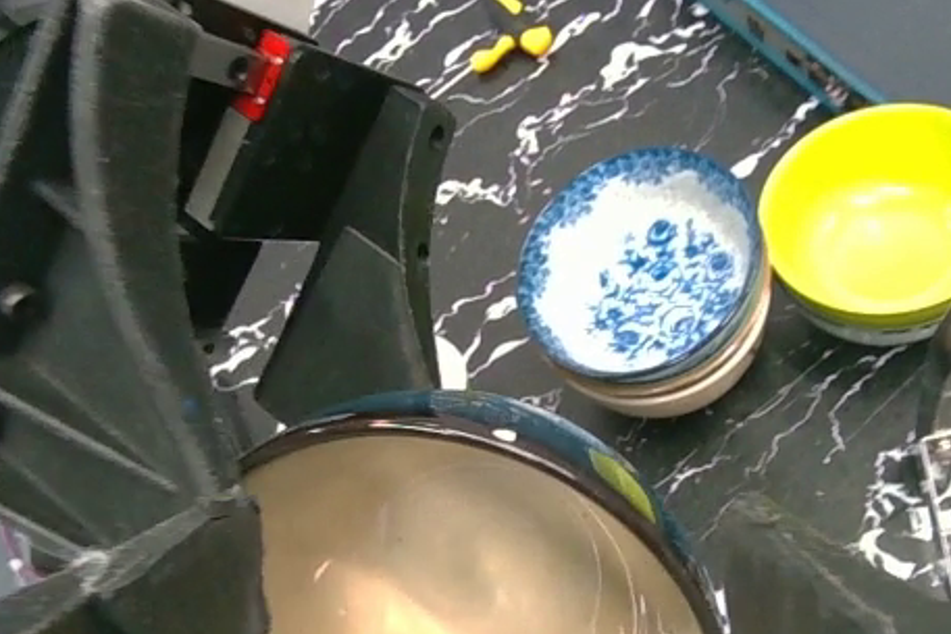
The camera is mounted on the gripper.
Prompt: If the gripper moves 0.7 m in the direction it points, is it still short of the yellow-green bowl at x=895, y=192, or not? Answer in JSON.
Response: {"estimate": false}

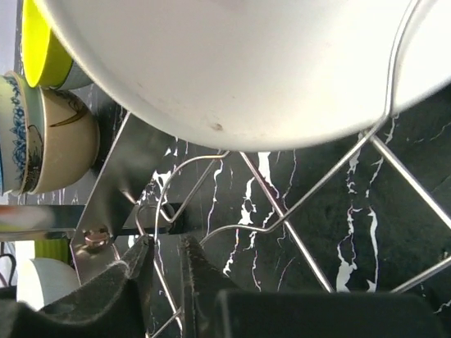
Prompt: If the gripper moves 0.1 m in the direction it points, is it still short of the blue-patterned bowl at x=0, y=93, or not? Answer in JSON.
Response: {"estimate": true}

